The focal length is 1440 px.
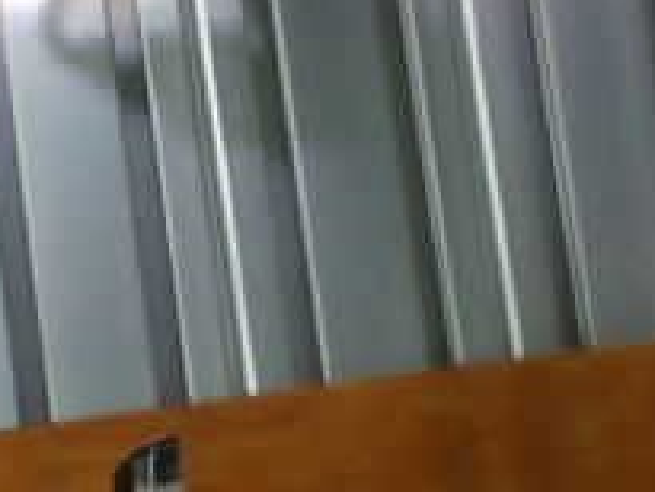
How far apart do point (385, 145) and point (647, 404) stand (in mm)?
106

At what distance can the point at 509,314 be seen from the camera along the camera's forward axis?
429 millimetres

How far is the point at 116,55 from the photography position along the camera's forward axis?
41.5cm

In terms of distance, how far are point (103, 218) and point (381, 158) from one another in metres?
0.083

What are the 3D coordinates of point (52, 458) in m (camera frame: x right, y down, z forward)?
(-0.077, 0.059, 0.397)

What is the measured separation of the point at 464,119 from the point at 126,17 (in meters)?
0.104

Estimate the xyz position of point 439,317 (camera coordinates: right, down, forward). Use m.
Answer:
(0.032, 0.021, 0.425)

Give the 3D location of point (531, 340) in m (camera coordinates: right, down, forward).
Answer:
(0.059, 0.027, 0.429)

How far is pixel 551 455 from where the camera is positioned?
422mm

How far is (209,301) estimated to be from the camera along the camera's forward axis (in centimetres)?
41.2

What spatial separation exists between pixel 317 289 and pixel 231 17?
3.28 inches

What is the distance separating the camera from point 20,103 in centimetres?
40.7

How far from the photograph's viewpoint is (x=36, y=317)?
403 millimetres

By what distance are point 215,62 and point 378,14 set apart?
51 mm

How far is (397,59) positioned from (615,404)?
0.387ft

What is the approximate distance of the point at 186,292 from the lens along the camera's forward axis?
41.1 cm

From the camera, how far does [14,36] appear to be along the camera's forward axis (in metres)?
0.408

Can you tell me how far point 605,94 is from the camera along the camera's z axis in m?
0.440
